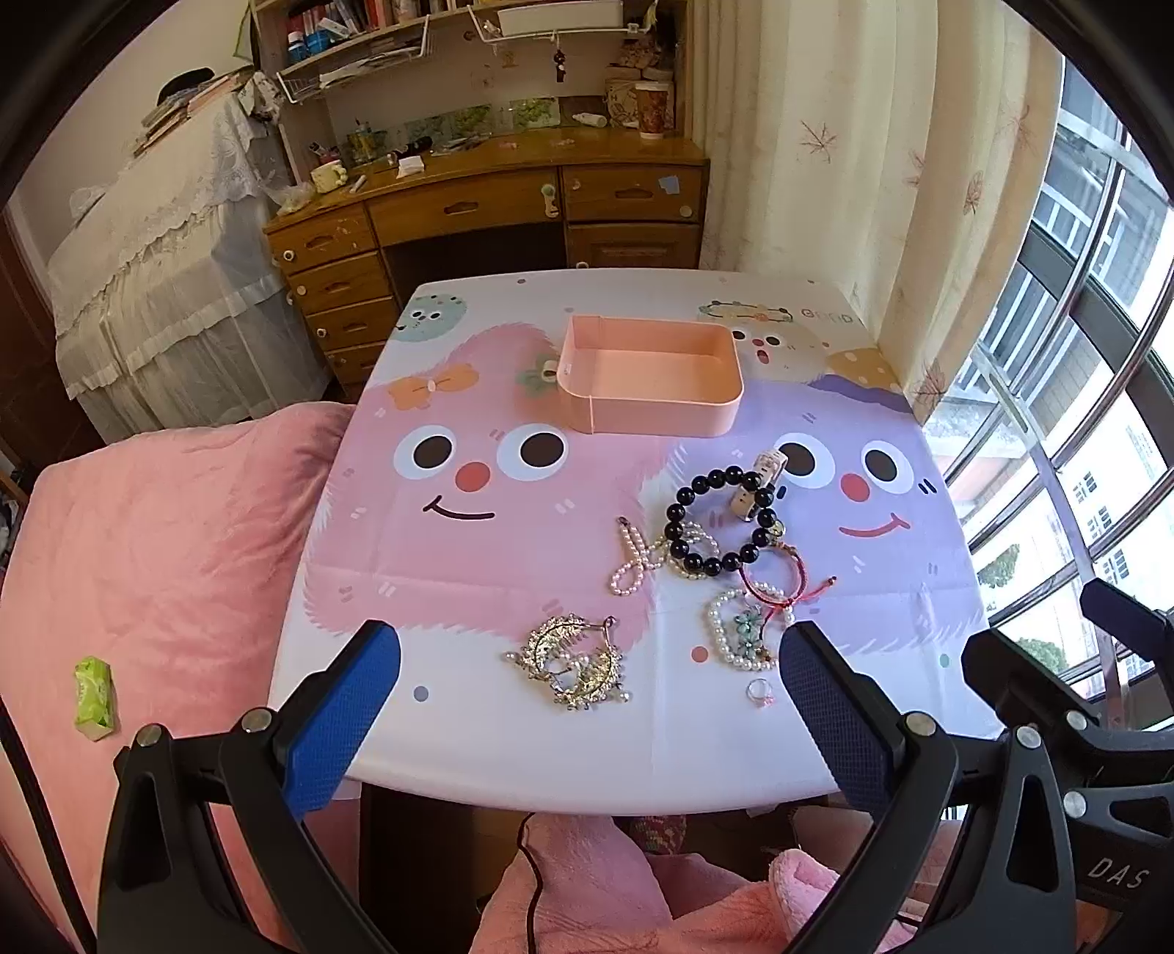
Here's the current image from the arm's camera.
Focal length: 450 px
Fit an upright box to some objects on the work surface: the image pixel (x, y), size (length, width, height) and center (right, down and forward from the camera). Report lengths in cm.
pink plastic tray: [615, 375], [19.1, 14.8, 4.8], [6.4, -10.7, 45.4] cm

